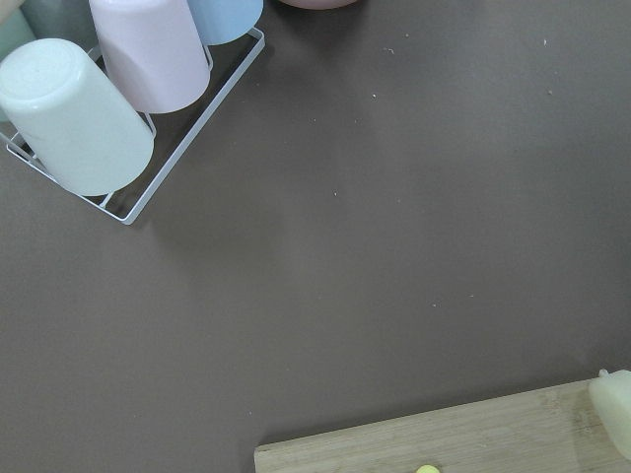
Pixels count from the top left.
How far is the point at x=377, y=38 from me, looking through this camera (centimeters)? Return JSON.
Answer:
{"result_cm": 46.9}
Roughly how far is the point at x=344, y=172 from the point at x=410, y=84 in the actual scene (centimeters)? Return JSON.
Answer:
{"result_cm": 11.8}
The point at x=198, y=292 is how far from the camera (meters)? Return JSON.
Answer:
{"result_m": 0.398}
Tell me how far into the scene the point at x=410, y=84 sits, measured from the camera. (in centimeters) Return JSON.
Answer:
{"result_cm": 45.9}
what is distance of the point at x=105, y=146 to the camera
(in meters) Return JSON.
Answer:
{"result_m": 0.295}
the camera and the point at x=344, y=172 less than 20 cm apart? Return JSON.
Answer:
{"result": false}
